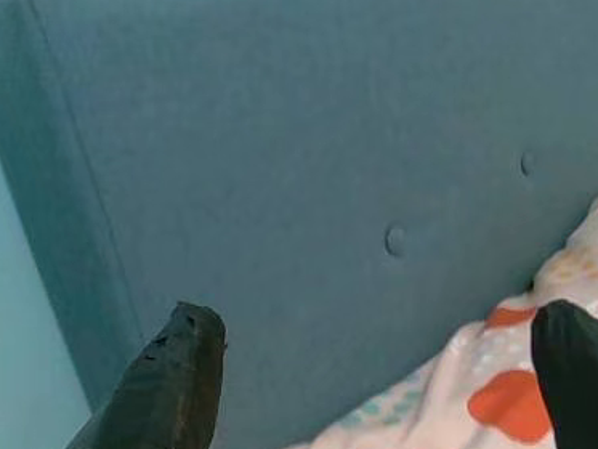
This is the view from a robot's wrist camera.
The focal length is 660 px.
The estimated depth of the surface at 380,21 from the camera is 48.5 centimeters.
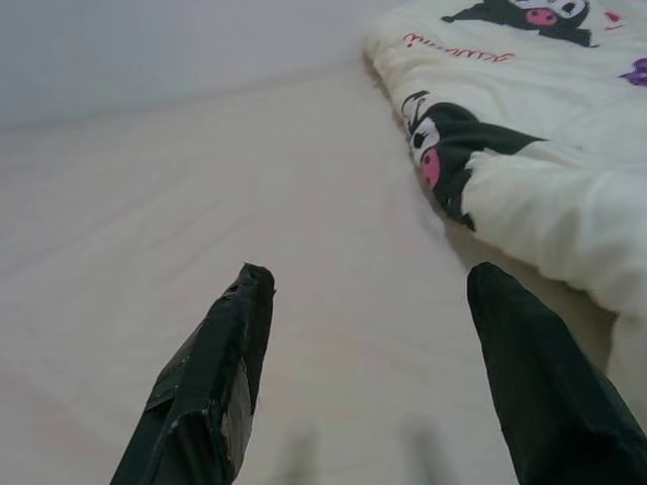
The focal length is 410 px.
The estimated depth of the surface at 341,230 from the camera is 39.0 centimeters.
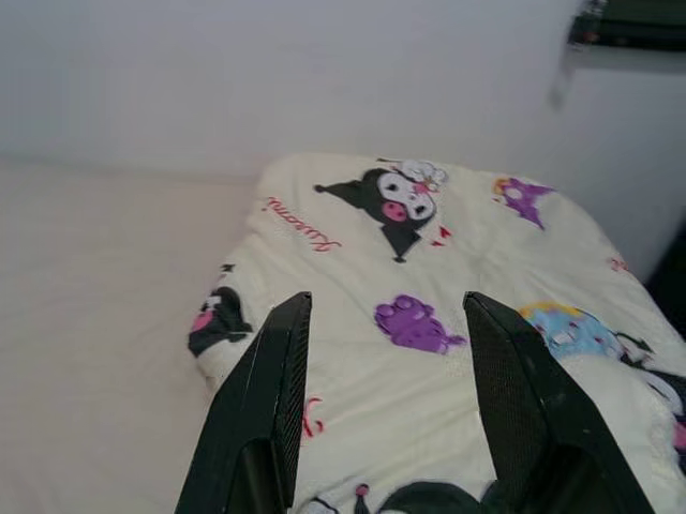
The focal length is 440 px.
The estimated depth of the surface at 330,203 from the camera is 74.5 centimeters.
